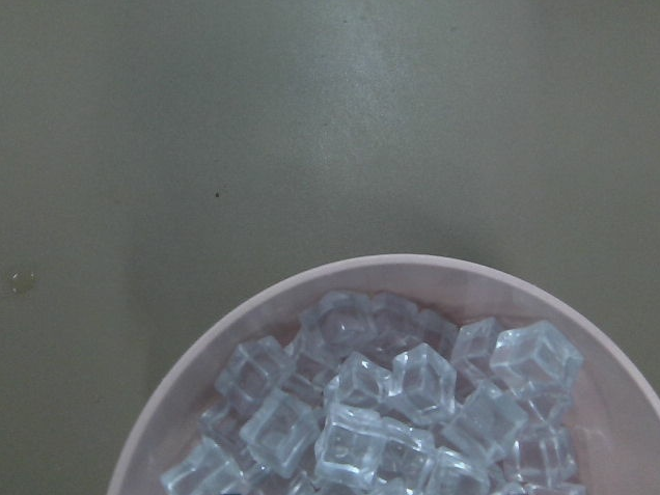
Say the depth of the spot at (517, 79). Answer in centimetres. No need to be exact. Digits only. 29
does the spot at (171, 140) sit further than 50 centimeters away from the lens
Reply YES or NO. NO
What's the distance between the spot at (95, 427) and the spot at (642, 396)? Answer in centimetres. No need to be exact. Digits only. 25
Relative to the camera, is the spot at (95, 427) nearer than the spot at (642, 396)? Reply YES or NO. NO
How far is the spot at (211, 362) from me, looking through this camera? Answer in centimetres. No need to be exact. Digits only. 18
